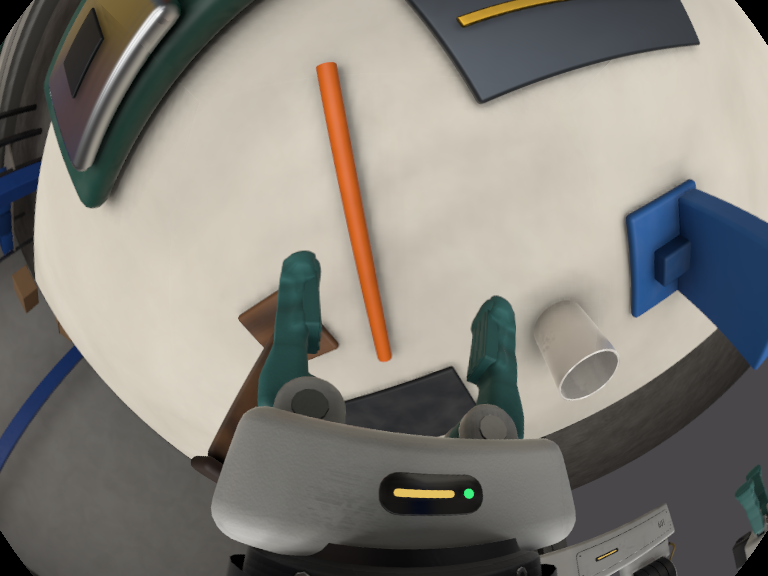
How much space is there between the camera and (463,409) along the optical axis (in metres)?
0.330

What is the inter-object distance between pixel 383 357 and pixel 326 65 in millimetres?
271

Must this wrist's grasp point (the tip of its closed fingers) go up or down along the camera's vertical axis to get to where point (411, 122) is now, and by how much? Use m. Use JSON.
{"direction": "up", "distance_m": 0.128}

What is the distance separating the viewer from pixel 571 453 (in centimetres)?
205.9

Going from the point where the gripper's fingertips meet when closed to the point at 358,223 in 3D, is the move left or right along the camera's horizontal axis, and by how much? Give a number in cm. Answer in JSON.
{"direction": "left", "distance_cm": 2.8}

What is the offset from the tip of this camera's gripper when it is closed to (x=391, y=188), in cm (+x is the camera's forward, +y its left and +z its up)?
(8.7, 0.2, 8.2)

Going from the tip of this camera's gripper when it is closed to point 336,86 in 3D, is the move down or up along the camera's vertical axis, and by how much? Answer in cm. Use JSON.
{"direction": "up", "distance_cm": 14.8}

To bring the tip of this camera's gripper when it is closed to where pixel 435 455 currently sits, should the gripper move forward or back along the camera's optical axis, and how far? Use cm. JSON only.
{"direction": "back", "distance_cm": 8.0}

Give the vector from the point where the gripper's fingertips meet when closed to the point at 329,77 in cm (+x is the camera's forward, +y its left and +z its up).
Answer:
(3.1, 4.7, 15.4)

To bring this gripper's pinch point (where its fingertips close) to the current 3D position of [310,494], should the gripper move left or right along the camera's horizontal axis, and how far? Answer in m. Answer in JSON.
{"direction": "left", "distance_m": 0.019}

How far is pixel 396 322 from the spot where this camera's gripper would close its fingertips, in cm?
15.6

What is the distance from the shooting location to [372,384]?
0.327m

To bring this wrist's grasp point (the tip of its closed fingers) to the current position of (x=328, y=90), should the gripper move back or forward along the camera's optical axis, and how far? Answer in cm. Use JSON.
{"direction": "forward", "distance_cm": 3.6}

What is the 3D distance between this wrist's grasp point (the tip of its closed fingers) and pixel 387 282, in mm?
130

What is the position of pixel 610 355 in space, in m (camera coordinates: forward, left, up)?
(0.194, -0.217, -0.065)

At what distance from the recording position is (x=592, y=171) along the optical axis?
0.179 m

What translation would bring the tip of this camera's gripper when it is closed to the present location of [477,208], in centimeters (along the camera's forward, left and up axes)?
(8.8, -6.9, 6.8)

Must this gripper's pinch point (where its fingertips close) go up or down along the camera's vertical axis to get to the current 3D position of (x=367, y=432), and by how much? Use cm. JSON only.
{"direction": "down", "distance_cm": 2.5}
